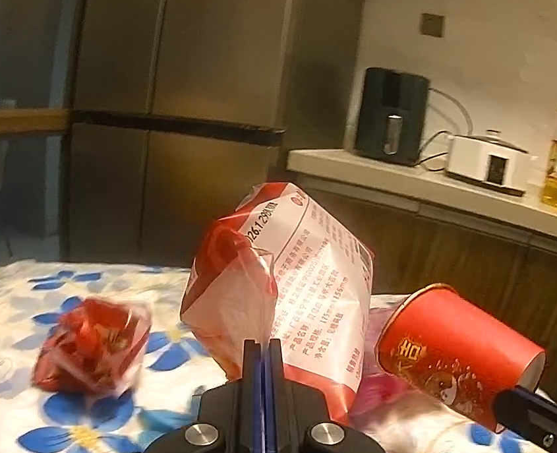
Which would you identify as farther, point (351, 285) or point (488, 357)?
point (488, 357)

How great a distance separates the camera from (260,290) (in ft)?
0.444

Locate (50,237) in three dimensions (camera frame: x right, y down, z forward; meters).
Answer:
(-0.814, 0.027, 1.299)

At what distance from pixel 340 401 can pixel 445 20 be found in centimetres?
155.5

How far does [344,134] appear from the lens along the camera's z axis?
148.0 cm

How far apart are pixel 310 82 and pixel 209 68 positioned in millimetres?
277

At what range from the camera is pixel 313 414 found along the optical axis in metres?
0.090

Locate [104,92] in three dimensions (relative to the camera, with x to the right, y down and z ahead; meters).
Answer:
(-0.505, -0.401, 1.078)

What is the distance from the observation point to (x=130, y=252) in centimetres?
114.0

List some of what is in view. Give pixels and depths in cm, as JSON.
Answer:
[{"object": "red-and-white snack bag", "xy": [292, 286], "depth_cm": 14.7}]

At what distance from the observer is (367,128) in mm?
1231

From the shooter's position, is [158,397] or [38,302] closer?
[158,397]

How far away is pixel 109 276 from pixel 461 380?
466mm

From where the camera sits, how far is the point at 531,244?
0.844 metres

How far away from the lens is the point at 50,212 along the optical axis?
1270 mm

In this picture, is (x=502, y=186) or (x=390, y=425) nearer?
(x=390, y=425)

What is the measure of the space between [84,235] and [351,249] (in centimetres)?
123.1

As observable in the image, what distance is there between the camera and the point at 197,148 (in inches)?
38.87
